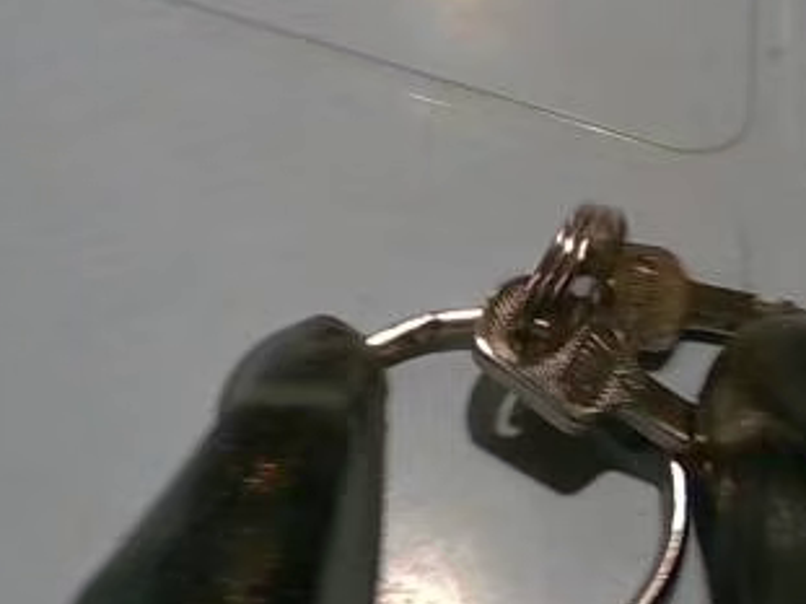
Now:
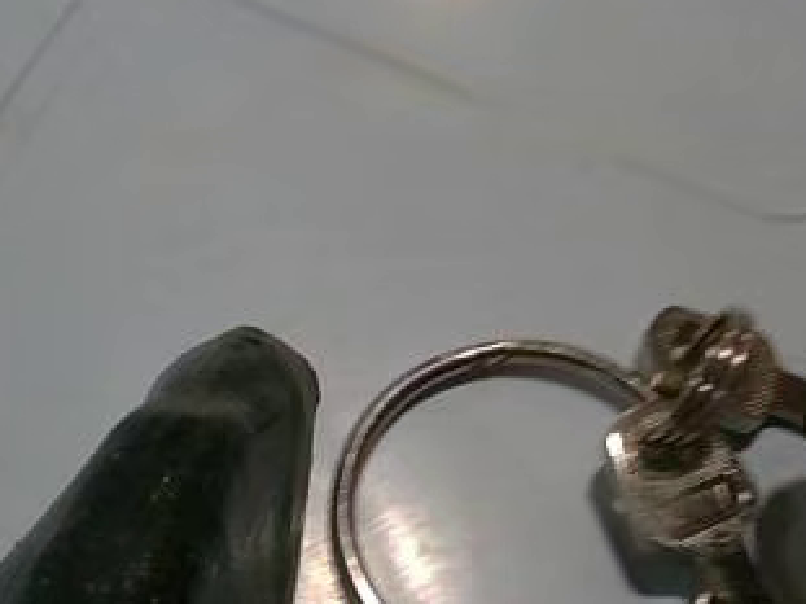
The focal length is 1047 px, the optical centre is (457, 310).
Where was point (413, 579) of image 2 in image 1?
hidden
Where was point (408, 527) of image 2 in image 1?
hidden
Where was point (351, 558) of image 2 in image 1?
hidden
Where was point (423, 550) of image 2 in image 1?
hidden
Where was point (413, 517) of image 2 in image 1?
hidden
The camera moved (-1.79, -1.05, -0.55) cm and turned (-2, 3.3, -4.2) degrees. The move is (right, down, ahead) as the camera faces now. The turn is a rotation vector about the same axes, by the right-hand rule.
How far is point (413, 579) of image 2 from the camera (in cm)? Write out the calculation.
In image 1: hidden, so can't triangulate
Depth ~ 10.4 cm
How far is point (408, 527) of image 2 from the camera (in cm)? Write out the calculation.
In image 1: hidden, so can't triangulate
Depth ~ 10.7 cm
